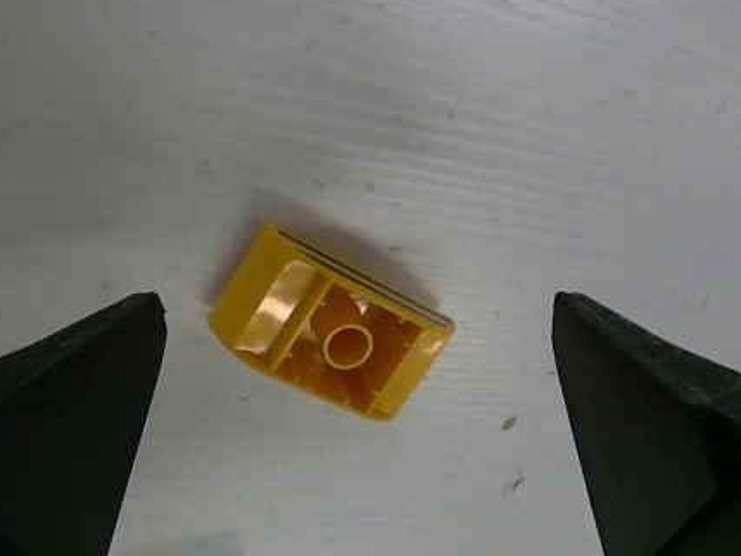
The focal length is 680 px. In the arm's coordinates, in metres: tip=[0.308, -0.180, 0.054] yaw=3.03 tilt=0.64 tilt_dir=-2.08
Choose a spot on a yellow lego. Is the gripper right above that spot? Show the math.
Yellow lego: at (303, 318)
Where the gripper would land: (334, 276)
Offset right in the picture ≈ -0.009 m
Offset up in the picture ≈ -0.009 m
Picture right, in the arm's axes = (cos(yaw), sin(yaw)) = (cos(3.03), sin(3.03)) = (-0.994, 0.111)
Picture up, in the arm's axes = (-sin(yaw), cos(yaw)) = (-0.111, -0.994)
Move = offset right · picture right + offset up · picture up = -0.009 · (-0.994, 0.111) + (-0.009) · (-0.111, -0.994) = (0.010, 0.008) m
Target = tip + move = (0.308, -0.180) + (0.010, 0.008) = (0.318, -0.172) m
Distance to move = √(0.010² + 0.008²) = 0.013 m
Lined up (within 0.02 m)? 0.013 < 0.02, so yes
